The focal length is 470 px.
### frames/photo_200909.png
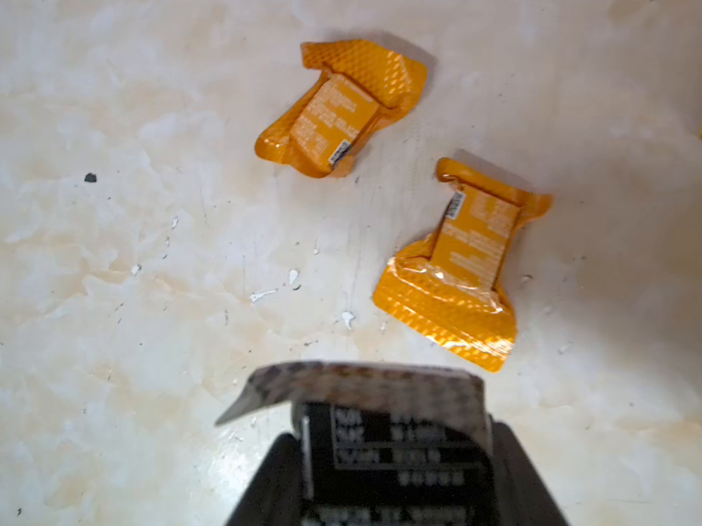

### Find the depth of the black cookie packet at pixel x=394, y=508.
Roughly 81 mm from the viewpoint.

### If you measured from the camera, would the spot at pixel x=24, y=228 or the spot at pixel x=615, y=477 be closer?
The spot at pixel x=615, y=477, it seems.

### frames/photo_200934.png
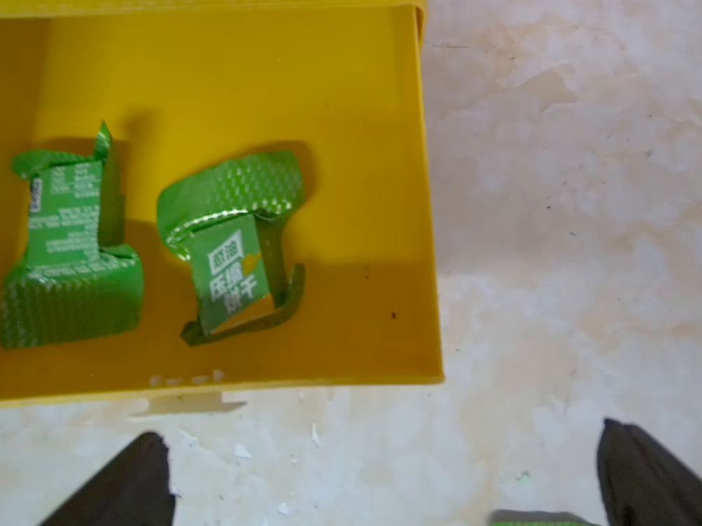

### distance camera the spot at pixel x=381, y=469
286 mm from the camera.

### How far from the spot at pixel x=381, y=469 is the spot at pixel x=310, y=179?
Straight line: 160 mm.

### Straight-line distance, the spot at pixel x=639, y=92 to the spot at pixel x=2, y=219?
385 mm

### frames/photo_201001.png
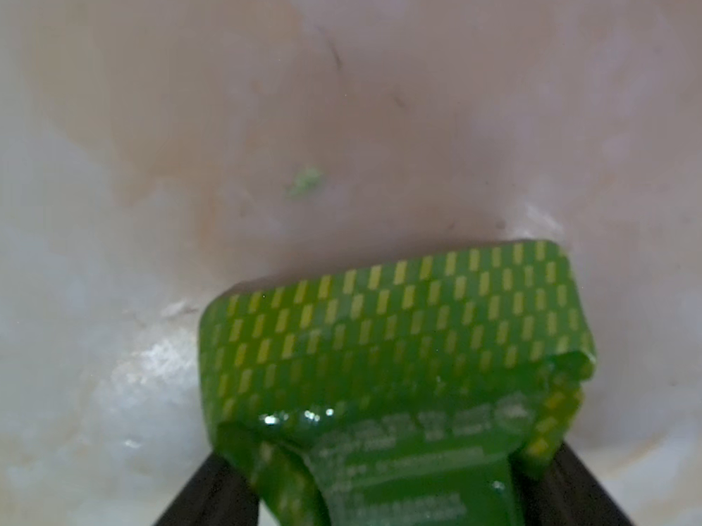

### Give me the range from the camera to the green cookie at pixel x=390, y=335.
77 mm from the camera.

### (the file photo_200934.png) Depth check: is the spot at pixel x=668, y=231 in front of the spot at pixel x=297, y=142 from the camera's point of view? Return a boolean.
false

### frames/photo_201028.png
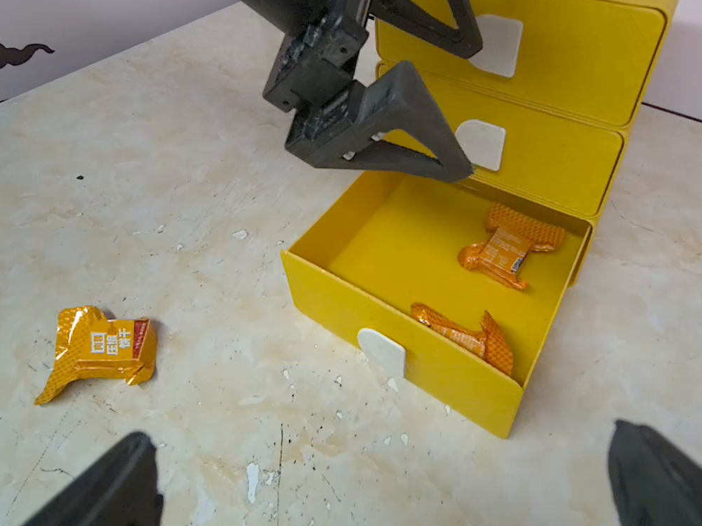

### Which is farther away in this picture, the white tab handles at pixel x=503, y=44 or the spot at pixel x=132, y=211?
That would be the spot at pixel x=132, y=211.

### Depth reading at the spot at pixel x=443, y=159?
I'd say 227 mm.

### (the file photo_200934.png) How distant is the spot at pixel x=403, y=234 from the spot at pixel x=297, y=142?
approx 68 mm

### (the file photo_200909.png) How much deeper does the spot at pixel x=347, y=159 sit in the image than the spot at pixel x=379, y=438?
Depth difference is 162 mm.

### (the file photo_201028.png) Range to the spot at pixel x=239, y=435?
Roughly 346 mm.

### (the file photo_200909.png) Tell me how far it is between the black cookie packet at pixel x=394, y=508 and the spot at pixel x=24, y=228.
approx 292 mm

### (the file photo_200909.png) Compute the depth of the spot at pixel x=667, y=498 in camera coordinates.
About 222 mm from the camera.

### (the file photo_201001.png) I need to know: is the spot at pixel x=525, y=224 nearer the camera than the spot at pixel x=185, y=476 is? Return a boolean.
true

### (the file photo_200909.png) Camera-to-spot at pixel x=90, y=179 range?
Roughly 286 mm.

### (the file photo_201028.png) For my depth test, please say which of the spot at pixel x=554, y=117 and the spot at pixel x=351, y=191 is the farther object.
The spot at pixel x=351, y=191 is farther.

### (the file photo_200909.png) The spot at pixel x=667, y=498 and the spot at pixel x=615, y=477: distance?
About 23 mm, straight-line.

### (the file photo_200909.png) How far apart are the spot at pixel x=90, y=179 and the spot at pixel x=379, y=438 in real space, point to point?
Straight line: 267 mm.

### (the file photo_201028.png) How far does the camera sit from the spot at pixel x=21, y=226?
About 487 mm from the camera.

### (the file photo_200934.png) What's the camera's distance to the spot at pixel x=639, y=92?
Somewhere near 315 mm.

